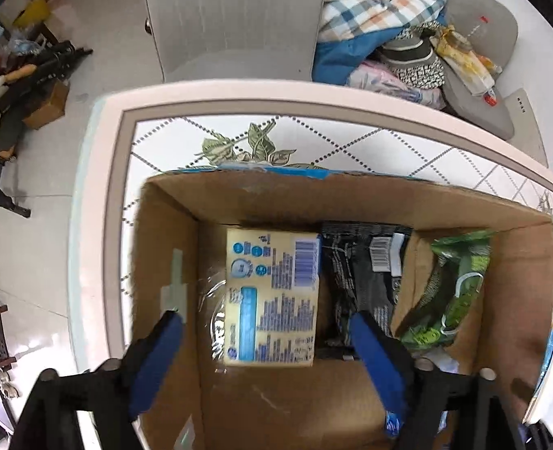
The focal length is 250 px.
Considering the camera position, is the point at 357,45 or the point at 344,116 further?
the point at 357,45

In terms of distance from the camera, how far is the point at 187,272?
0.160 metres

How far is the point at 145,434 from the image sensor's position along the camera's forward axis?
3.03 inches

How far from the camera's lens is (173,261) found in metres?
0.137

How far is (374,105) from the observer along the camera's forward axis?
22.4 cm

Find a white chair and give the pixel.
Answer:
(231, 16)

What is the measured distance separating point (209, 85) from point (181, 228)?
6.15 inches

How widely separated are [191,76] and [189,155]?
0.448 metres

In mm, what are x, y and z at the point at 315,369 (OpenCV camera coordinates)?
(35, 122, 185)

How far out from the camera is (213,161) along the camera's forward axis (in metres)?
0.207

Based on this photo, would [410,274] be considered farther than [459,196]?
Yes

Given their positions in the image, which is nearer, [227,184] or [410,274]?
[227,184]

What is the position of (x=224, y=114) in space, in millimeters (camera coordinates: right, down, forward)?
(-47, -103, 212)

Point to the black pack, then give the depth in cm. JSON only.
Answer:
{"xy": [361, 276], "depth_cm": 17.9}

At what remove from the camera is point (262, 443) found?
170 millimetres

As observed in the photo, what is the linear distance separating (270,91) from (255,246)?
15.8cm

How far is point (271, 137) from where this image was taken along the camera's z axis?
0.698 feet

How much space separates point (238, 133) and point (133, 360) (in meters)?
0.195

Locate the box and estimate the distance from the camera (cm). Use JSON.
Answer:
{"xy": [166, 261], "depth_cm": 12.7}

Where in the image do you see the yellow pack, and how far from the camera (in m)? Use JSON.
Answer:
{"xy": [272, 297], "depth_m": 0.145}

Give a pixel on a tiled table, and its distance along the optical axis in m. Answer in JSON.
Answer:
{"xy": [304, 138], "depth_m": 0.215}

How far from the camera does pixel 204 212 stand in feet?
0.505
